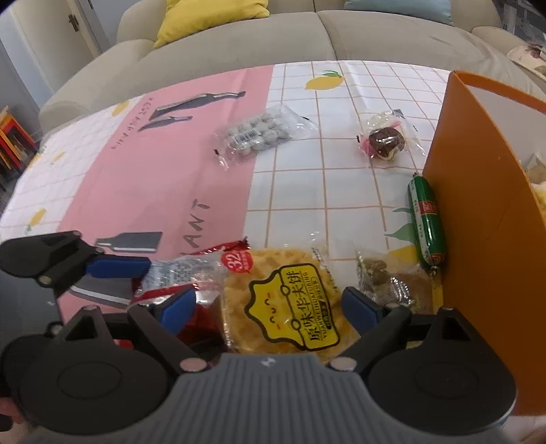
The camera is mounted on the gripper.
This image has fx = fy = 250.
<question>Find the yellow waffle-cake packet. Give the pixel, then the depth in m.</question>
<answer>(290, 301), 0.127 m</answer>
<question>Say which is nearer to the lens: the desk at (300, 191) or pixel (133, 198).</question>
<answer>the desk at (300, 191)</answer>
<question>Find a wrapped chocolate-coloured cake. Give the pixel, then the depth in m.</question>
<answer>(385, 141), 0.222 m</answer>
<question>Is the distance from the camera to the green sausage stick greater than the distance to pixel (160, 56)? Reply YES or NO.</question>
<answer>NO</answer>
